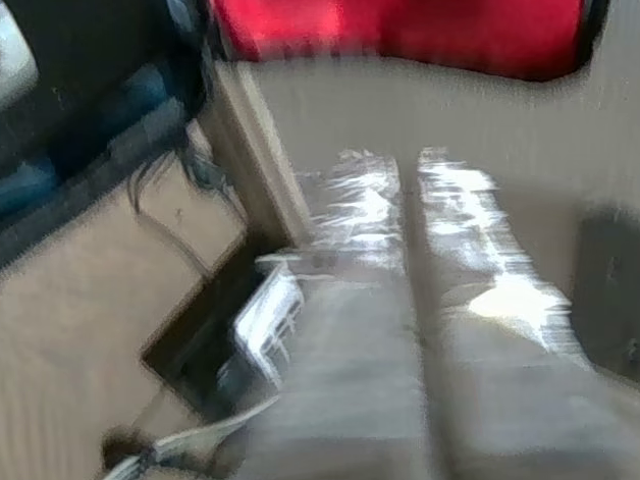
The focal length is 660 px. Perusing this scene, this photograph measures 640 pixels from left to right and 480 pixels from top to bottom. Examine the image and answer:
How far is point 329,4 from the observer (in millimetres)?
293

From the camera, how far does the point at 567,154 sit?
0.34 m

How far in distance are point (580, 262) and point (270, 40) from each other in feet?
0.73

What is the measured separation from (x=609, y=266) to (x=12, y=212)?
0.31 metres

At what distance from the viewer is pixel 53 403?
1.780ft

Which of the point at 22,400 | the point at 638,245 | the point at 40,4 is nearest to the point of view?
the point at 40,4

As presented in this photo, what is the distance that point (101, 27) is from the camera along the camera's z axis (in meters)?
0.28

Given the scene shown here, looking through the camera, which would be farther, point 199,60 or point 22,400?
point 22,400

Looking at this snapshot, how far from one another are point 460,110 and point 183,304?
14.18 inches

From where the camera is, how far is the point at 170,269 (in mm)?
595

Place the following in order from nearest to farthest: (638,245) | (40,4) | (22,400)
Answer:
(40,4) → (638,245) → (22,400)

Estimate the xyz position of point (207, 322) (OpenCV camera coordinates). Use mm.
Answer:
(-106, 78, 638)

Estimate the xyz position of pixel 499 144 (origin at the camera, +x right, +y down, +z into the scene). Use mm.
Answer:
(101, -53, 362)

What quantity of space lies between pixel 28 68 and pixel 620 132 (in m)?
0.27

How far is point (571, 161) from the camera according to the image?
34.0cm

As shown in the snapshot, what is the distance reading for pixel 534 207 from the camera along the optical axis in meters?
0.38

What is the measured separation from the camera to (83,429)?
0.58 meters

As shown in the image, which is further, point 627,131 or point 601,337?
point 601,337

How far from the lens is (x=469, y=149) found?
1.242 feet

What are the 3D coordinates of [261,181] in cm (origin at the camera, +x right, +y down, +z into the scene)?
(-4.8, -4.9, 55.5)

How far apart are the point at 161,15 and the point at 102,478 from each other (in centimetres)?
47.6

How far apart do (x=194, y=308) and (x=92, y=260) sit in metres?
0.14
